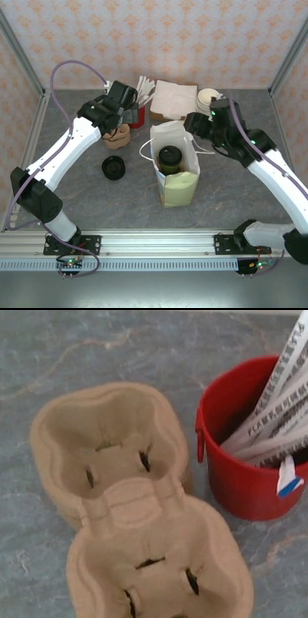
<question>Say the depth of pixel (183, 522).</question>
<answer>27.1 centimeters.</answer>
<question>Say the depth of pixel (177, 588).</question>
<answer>27.4 centimeters.</answer>
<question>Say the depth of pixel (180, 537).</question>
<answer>27.6 centimeters.</answer>
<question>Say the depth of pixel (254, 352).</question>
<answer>43.7 centimeters.</answer>
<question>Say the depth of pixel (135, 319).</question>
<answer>47.9 centimeters.</answer>
